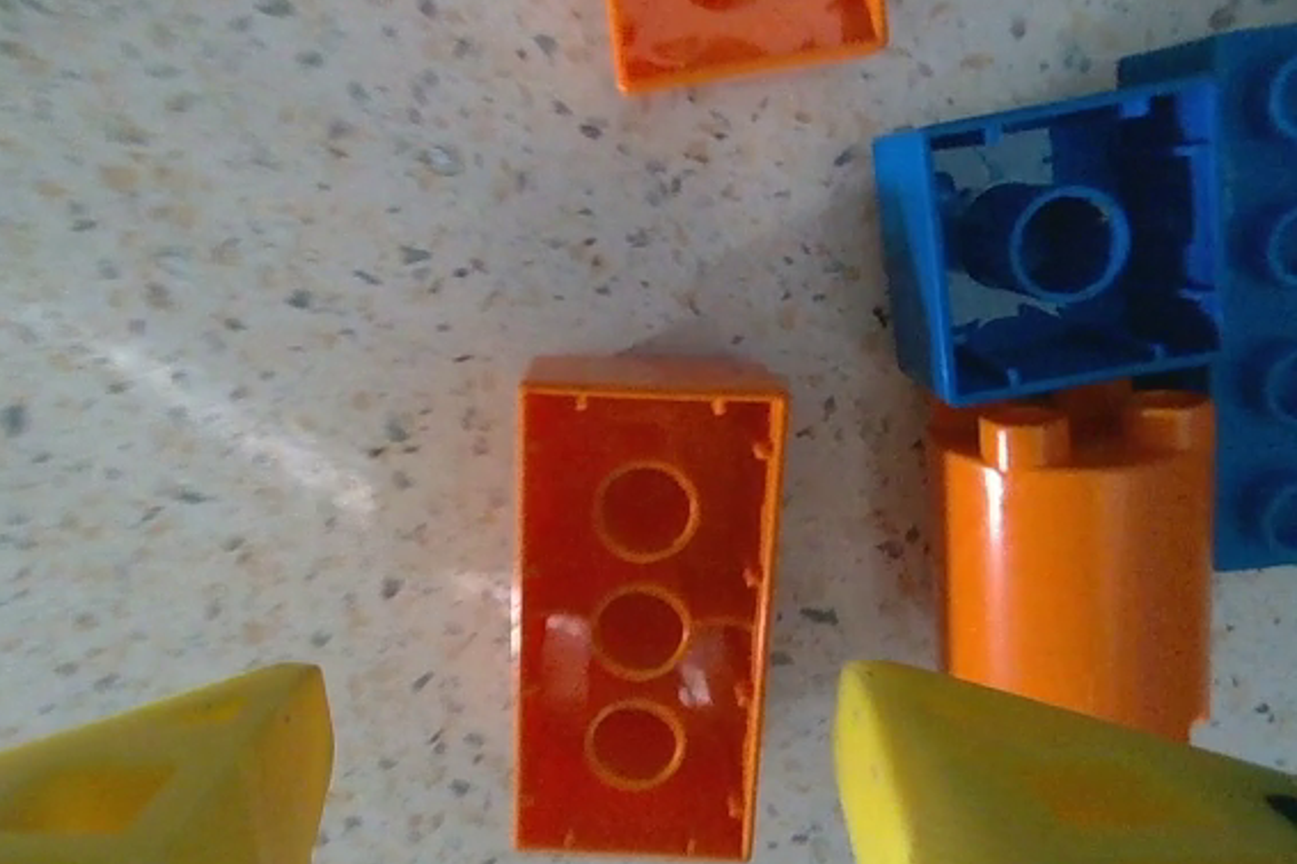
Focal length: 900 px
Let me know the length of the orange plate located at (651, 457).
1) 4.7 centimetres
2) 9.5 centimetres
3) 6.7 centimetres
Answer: 3
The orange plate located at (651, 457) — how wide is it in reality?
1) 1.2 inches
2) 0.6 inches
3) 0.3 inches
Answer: 1
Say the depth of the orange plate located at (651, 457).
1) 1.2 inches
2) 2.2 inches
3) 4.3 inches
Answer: 3
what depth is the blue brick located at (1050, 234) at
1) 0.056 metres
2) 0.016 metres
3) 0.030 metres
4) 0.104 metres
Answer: 4
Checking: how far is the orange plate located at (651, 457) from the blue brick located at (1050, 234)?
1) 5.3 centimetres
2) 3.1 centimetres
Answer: 1
